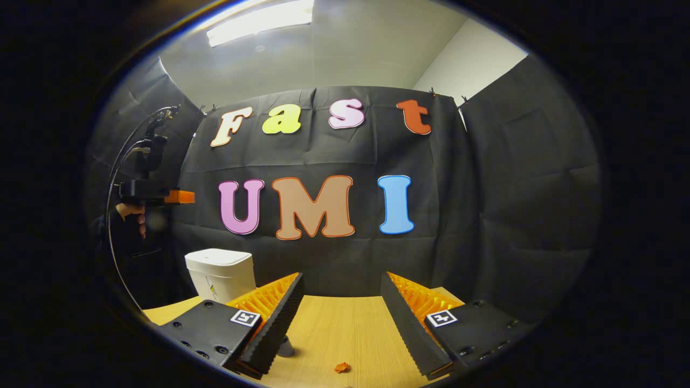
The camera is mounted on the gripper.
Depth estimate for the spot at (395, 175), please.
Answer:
62.2 cm
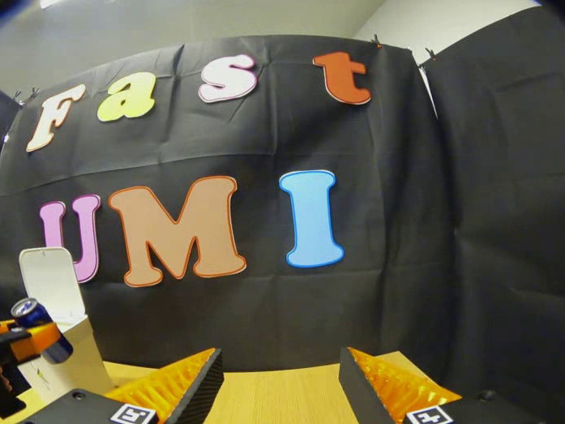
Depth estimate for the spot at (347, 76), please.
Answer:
79.8 cm
